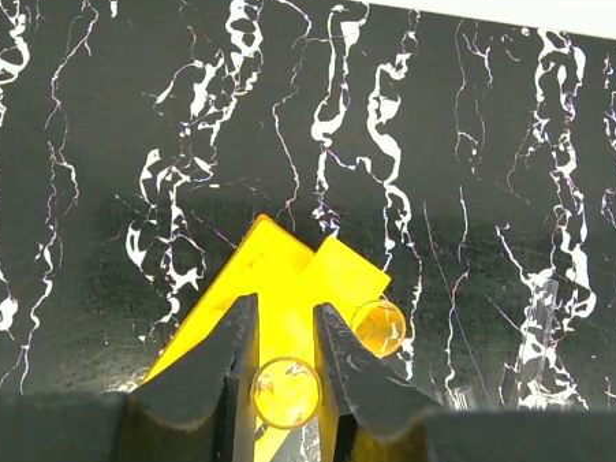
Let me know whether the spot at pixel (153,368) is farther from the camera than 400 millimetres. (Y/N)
N
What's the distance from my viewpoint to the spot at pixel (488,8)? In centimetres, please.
About 40.7 centimetres
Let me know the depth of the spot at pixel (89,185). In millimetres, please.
About 346 millimetres
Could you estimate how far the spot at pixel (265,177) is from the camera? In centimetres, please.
About 36.3 centimetres
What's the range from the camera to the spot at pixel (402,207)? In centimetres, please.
About 37.3 centimetres
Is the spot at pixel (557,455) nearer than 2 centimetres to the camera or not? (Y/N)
N
